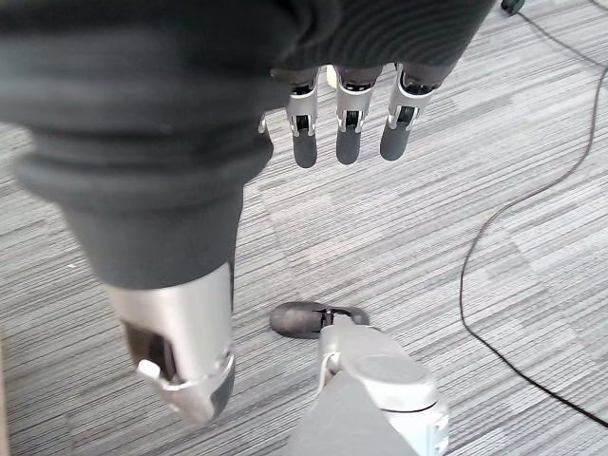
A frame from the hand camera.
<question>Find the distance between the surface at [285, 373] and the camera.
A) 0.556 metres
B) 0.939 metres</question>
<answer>A)</answer>
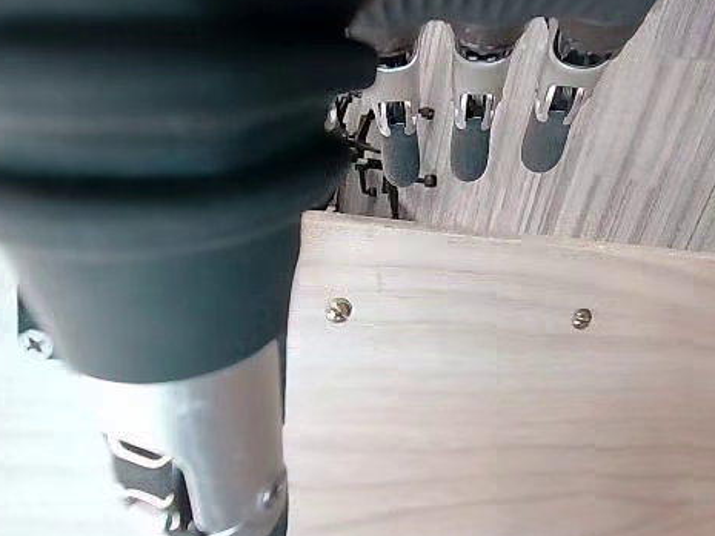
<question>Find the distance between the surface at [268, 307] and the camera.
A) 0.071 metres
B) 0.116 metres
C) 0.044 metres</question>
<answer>A)</answer>
